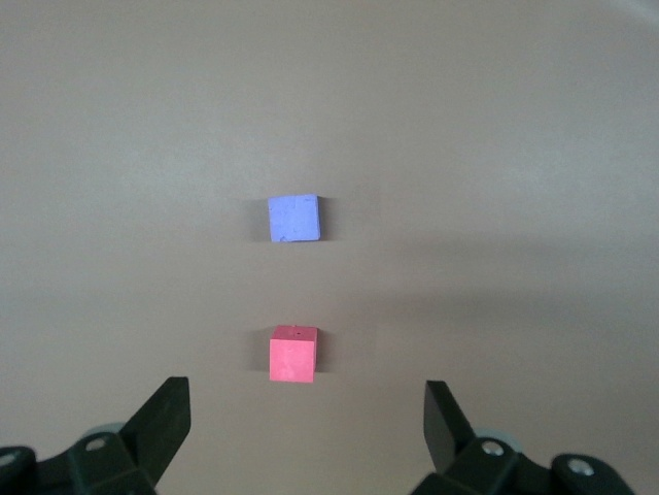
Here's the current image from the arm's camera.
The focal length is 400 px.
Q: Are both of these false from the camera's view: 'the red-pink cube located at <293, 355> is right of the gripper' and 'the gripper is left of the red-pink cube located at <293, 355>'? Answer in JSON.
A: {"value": "yes"}
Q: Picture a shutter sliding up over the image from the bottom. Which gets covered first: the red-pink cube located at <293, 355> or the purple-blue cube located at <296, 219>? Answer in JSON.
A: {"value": "the red-pink cube"}
